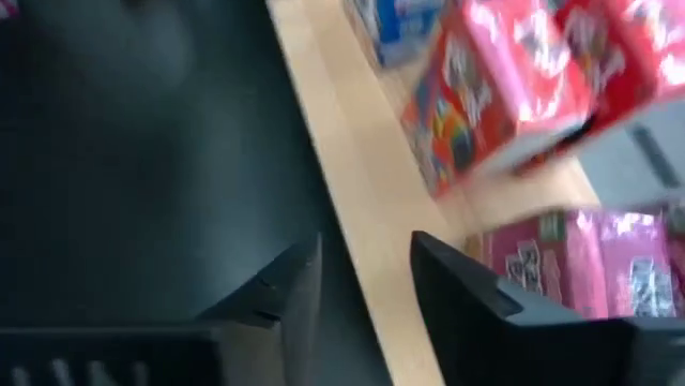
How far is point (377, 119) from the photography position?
27.9 cm

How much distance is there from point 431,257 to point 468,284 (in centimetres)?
1.6

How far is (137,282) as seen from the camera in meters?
0.26

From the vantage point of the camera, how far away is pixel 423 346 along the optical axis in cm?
23.5

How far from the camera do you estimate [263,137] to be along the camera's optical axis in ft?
0.93

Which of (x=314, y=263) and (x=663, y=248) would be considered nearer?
(x=314, y=263)

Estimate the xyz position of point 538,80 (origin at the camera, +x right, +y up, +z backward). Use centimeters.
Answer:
(8.8, 4.9, -15.4)

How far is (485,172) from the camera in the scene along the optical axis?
20.9 centimetres

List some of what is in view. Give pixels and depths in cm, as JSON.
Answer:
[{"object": "pink box", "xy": [577, 268], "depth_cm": 13.3}]

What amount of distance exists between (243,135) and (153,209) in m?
0.09

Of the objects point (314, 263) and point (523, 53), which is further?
point (523, 53)

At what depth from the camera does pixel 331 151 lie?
0.887 feet

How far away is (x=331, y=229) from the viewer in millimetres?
263

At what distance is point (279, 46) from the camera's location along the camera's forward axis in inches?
11.95

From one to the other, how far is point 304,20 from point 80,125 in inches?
8.18

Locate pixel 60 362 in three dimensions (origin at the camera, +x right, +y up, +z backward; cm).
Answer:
(-2.9, -1.8, -3.6)

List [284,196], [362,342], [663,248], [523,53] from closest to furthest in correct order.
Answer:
[663,248]
[523,53]
[362,342]
[284,196]
